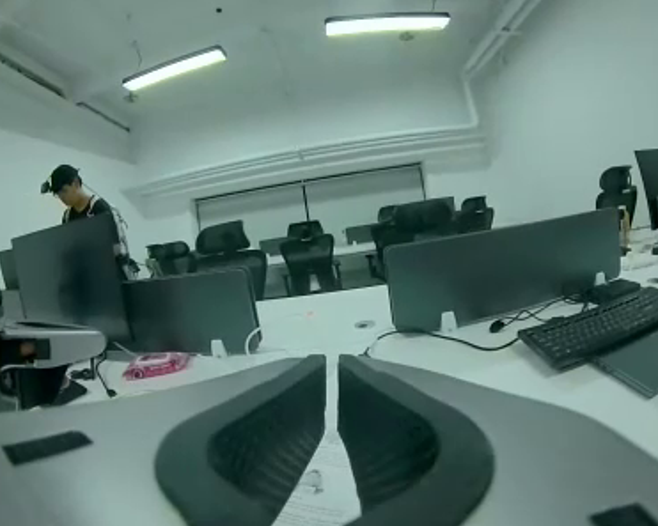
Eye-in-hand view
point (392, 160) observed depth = 3.408 metres
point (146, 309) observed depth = 0.757 metres
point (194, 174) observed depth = 3.261 metres
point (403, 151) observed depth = 3.233 metres
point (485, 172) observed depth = 3.402 metres
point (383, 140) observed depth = 3.020 metres
